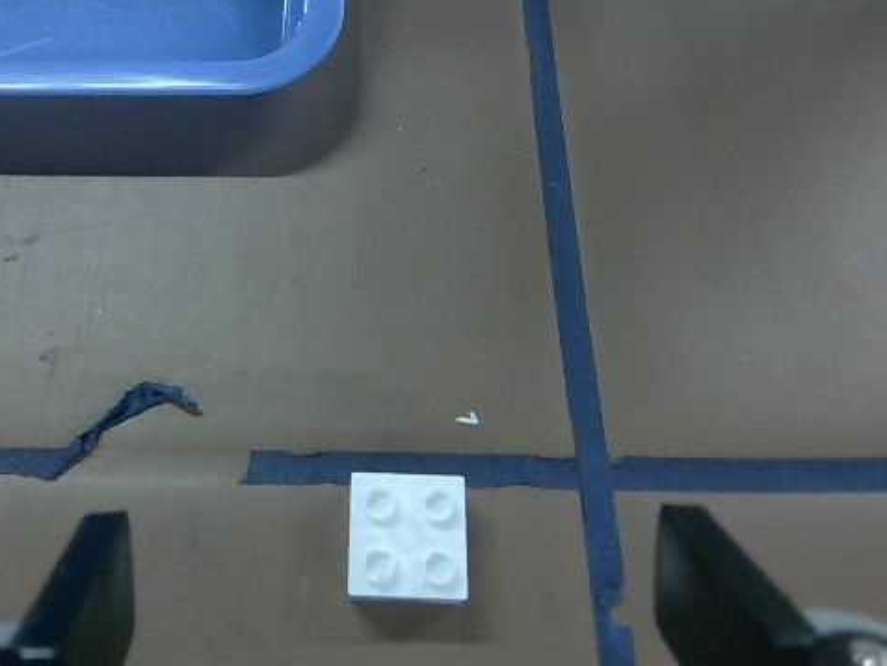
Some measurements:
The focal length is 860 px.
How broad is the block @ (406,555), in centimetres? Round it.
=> 3 cm
